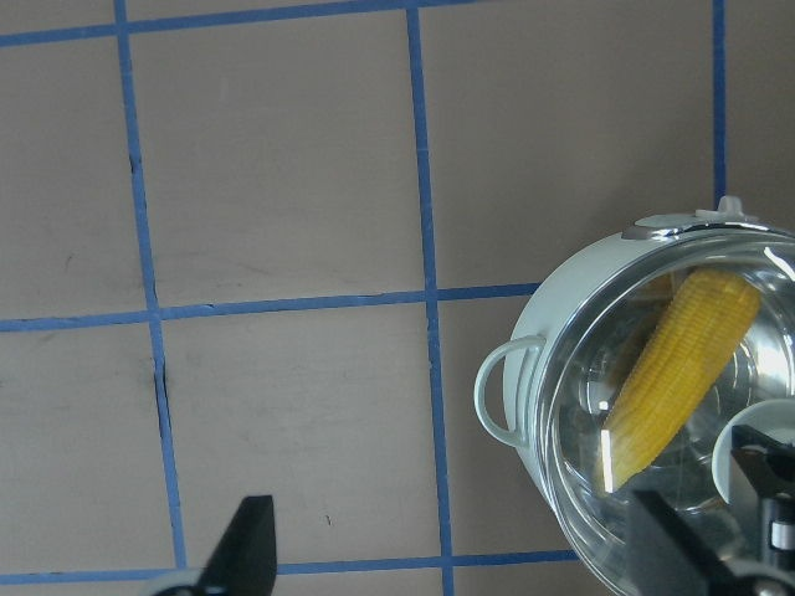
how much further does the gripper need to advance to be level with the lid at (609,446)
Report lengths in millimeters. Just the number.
247

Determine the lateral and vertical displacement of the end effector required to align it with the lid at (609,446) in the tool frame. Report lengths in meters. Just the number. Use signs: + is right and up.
(+0.138, -0.075)

